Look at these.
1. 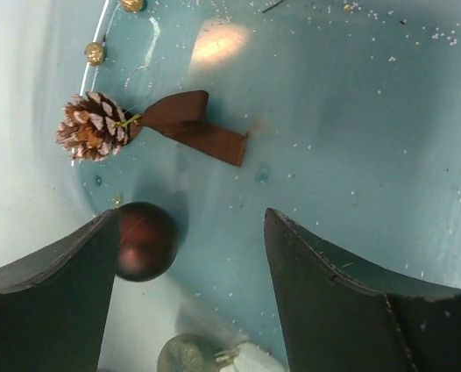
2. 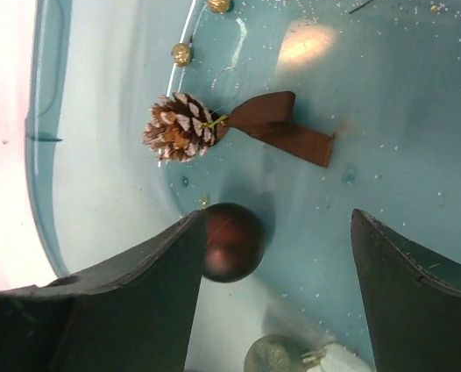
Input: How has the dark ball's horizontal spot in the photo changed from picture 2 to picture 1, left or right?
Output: left
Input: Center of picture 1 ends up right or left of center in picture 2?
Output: right
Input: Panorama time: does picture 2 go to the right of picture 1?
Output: no
